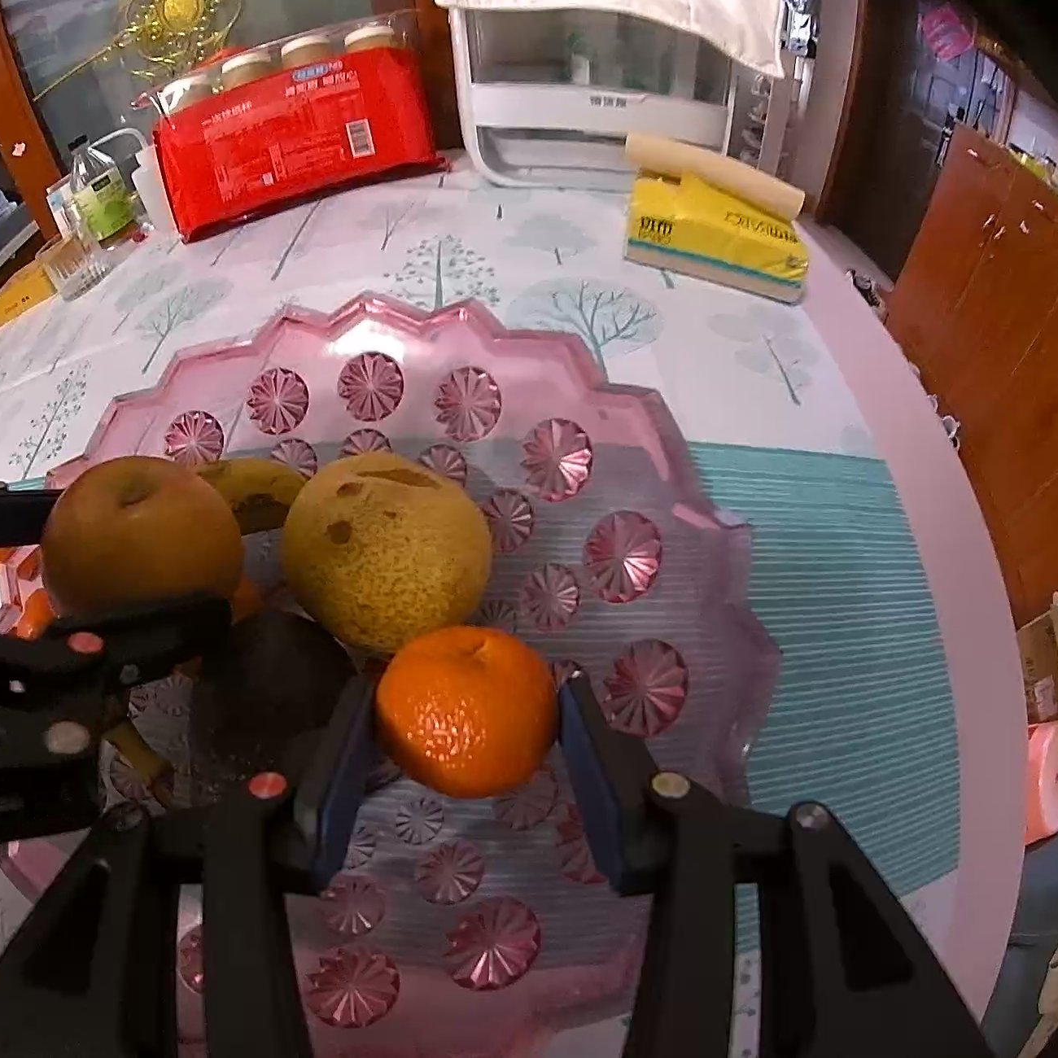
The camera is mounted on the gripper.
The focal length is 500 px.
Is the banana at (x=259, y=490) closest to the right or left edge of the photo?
Left.
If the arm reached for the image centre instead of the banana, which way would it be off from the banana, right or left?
Right.
